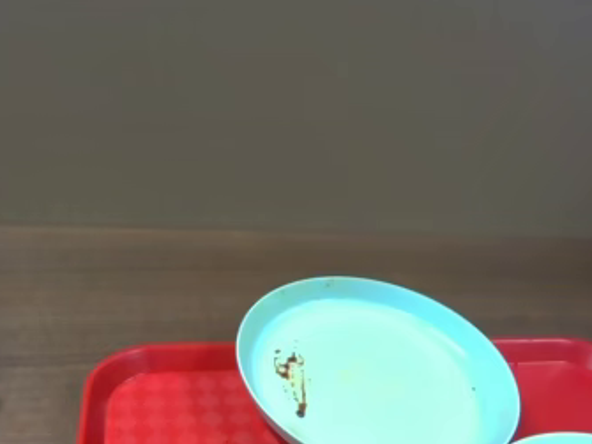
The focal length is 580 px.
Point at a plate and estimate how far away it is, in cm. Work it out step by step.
Location: (379, 379)
Opposite edges: (241, 328), (514, 425)
Span in the image = sqrt((514 - 241)^2 + (425 - 328)^2) = 290 px
Actual span ≈ 18.1 cm
Distance from the camera = focal length * actual span / span in the image = 580 * 18.1 / 290 = 36.2 cm
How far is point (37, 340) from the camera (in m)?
0.42
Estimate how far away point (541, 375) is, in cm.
42.9
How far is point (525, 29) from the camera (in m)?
0.56
